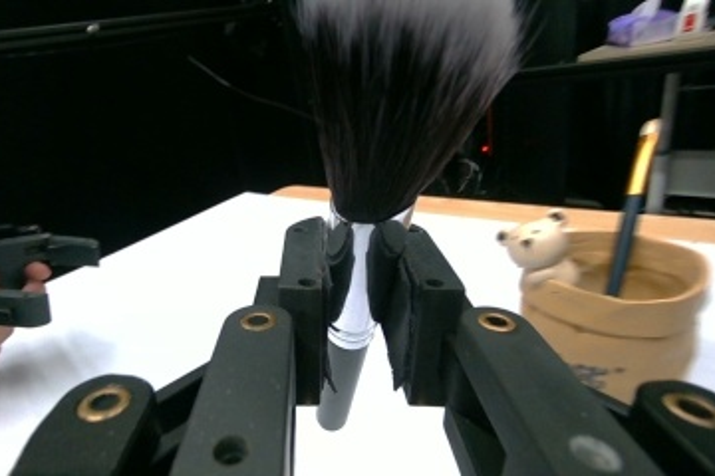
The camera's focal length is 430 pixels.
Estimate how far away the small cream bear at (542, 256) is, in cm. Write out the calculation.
Physical size: about 2.8 cm
Endpoints: (529, 223), (552, 278)
Size in the image = sqrt((552 - 529)^2 + (278 - 223)^2) = 60 px
Distance = focal length * physical size / size in the image = 430 * 2.8 / 60 = 20.1 cm
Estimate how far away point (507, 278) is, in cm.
35.5
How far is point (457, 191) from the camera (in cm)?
197.1
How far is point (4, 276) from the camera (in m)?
0.345
